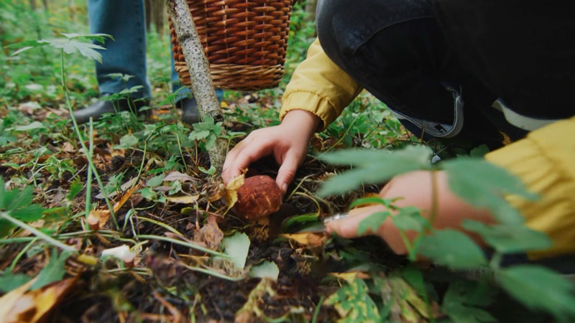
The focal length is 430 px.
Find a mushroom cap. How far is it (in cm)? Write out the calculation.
Location: (258, 197)
Endpoints: (236, 212), (277, 184)
Apparent size = sqrt((277 - 236)^2 + (212 - 184)^2) = 50 px
Physical size ≈ 6.5 cm
Depth = focal length * physical size / apparent size = 430 * 6.5 / 50 = 55.9 cm
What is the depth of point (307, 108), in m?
0.744
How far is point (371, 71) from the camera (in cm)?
67.0
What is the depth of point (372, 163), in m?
0.348
